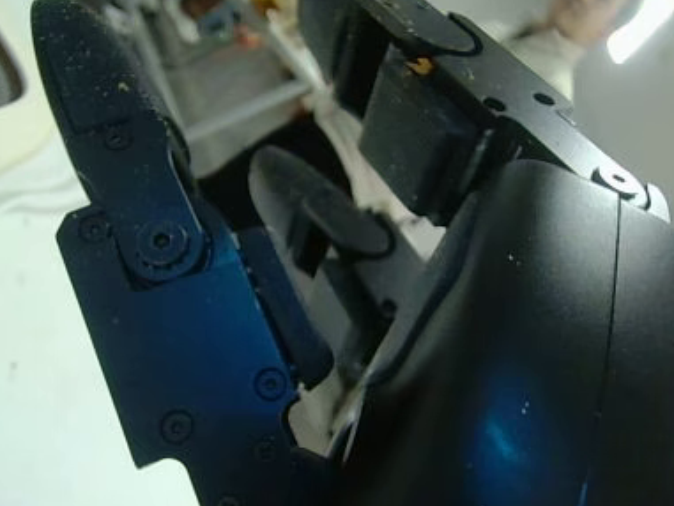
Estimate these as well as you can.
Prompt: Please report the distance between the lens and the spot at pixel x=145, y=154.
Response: 8.2 centimetres

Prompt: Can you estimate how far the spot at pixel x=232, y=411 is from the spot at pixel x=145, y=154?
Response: 4.0 centimetres

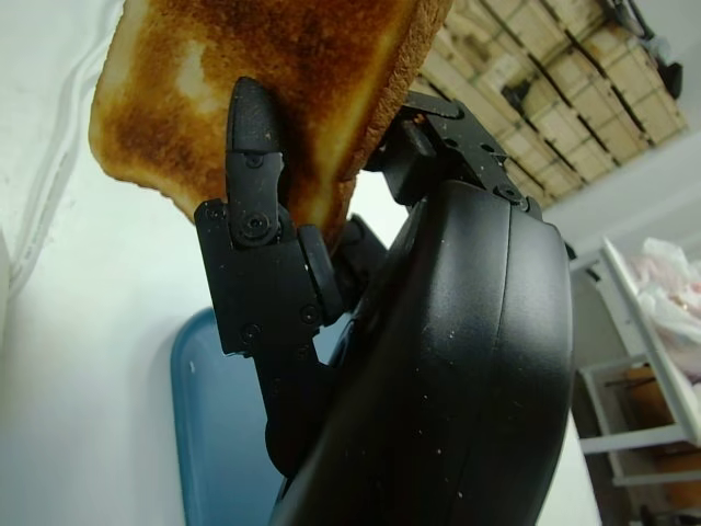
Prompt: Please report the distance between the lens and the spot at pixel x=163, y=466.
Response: 16.3 centimetres

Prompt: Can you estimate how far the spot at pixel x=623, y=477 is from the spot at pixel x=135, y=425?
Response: 270.1 centimetres

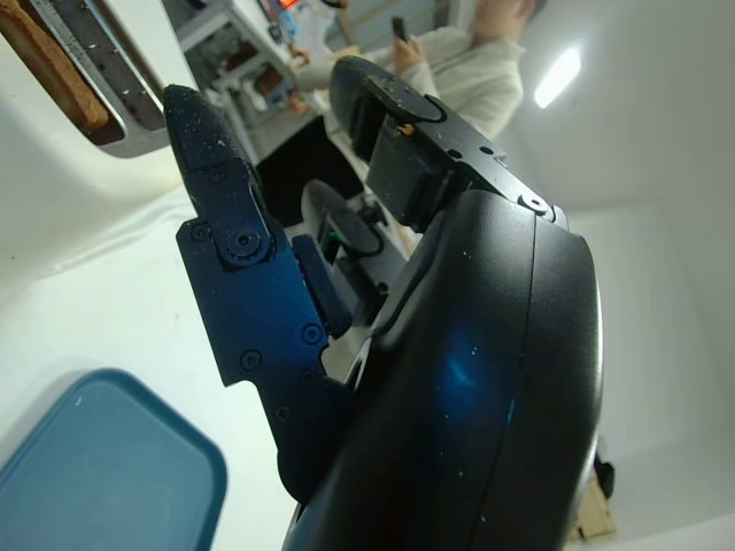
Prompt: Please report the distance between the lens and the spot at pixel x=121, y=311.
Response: 29.8 centimetres

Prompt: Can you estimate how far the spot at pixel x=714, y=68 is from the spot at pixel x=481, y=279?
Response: 337.0 centimetres

